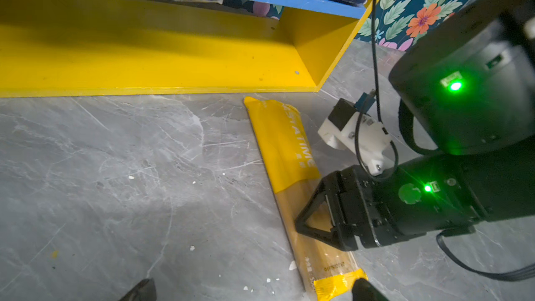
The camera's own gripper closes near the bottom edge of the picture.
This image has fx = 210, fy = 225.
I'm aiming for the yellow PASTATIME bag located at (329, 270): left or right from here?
Right, no doubt.
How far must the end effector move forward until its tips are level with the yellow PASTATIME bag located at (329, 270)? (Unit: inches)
Approx. 3.9 in.
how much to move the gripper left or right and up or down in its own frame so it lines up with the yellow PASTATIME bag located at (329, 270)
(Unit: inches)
Move 3.3 in to the right and 4.2 in down.
